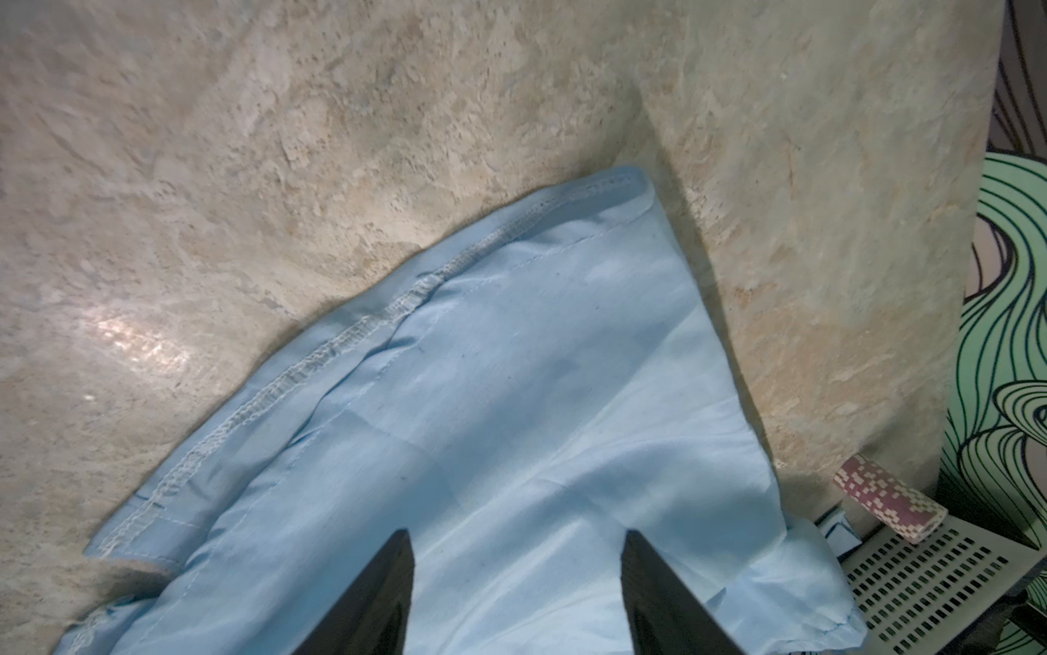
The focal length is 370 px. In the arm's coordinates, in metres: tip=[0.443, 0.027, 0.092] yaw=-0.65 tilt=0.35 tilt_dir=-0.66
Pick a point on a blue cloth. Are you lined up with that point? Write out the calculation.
Blue cloth: at (507, 408)
Where the gripper would land: (450, 382)
Error right in the image: about 0.024 m
Error up in the image: about -0.015 m
Image right, in the arm's axes = (cos(yaw), sin(yaw)) = (cos(-0.65), sin(-0.65)) = (0.796, -0.605)
Image up, in the arm's axes = (-sin(yaw), cos(yaw)) = (0.605, 0.796)
Move = error right * image right + error up * image up = 0.024 * (0.796, -0.605) + (-0.015) * (0.605, 0.796) = (0.010, -0.026) m
Goal = tip + move = (0.443, 0.027) + (0.010, -0.026) = (0.453, 0.001) m
Distance to move = sqrt(0.010^2 + (-0.026)^2) = 0.028 m
Lined up (within 0.02 m)? 0.028 >= 0.02, so no
